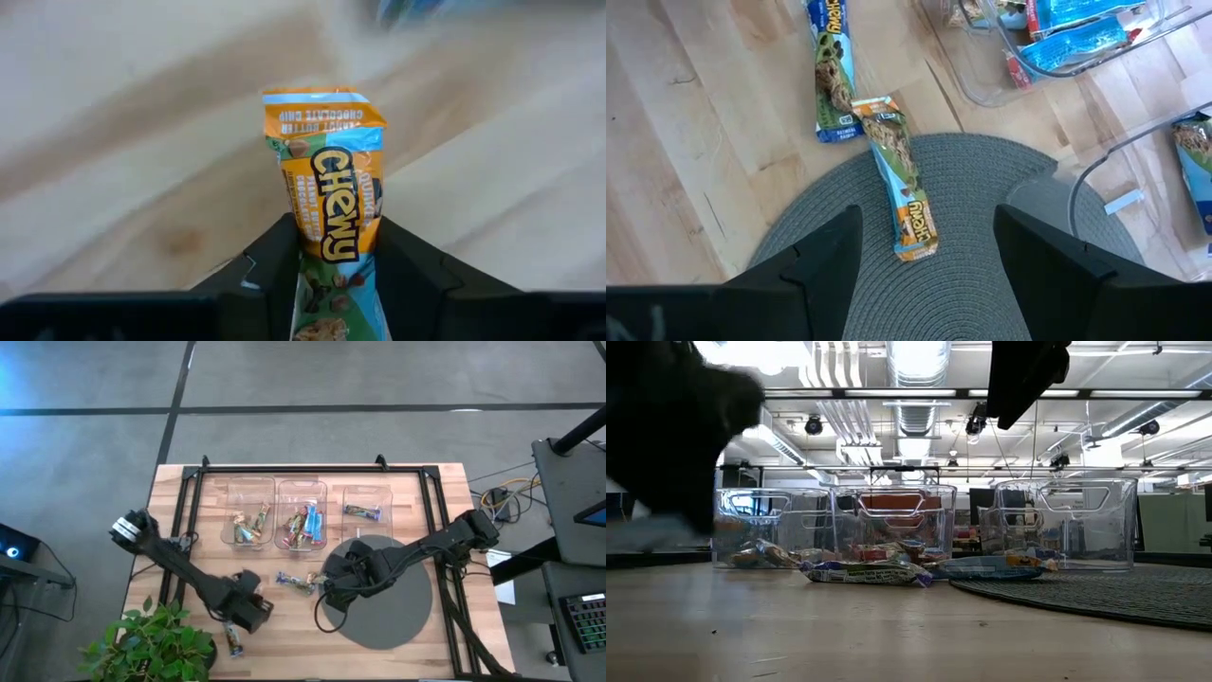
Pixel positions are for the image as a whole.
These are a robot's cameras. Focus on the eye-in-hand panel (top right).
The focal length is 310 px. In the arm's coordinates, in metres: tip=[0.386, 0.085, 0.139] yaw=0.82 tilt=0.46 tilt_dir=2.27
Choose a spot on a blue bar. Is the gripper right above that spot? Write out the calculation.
Blue bar: pixel (832, 70)
Going straight down, the gripper lands at: (910, 209)
Error right in the image ≈ -0.063 m
Error up in the image ≈ 0.109 m
Image right, in the arm's axes = (cos(yaw), sin(yaw)) = (cos(0.82), sin(0.82)) = (0.682, 0.731)
Image up, in the arm's axes = (-sin(yaw), cos(yaw)) = (-0.731, 0.682)
Move = error right · image right + error up · image up = -0.063 · (0.682, 0.731) + 0.109 · (-0.731, 0.682) = (-0.123, 0.028) m
Goal = tip + move = (0.386, 0.085) + (-0.123, 0.028) = (0.263, 0.113) m
Length of the move = √((-0.123)² + 0.028²) = 0.126 m
Lined up (within 0.02 m)? 0.126 ≥ 0.02, so no
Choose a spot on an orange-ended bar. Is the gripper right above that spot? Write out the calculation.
Orange-ended bar: pixel (904, 198)
Going straight down, the gripper lands at: (910, 209)
Error right in the image ≈ -0.005 m
Error up in the image ≈ 0.009 m
Image right, in the arm's axes = (cos(yaw), sin(yaw)) = (cos(0.82), sin(0.82)) = (0.682, 0.731)
Image up, in the arm's axes = (-sin(yaw), cos(yaw)) = (-0.731, 0.682)
Move = error right · image right + error up · image up = -0.005 · (0.682, 0.731) + 0.009 · (-0.731, 0.682) = (-0.010, 0.002) m
Goal = tip + move = (0.386, 0.085) + (-0.010, 0.002) = (0.376, 0.087) m
Length of the move = √((-0.010)² + 0.002²) = 0.010 m
Lined up (within 0.02 m)? 0.010 < 0.02, so yes
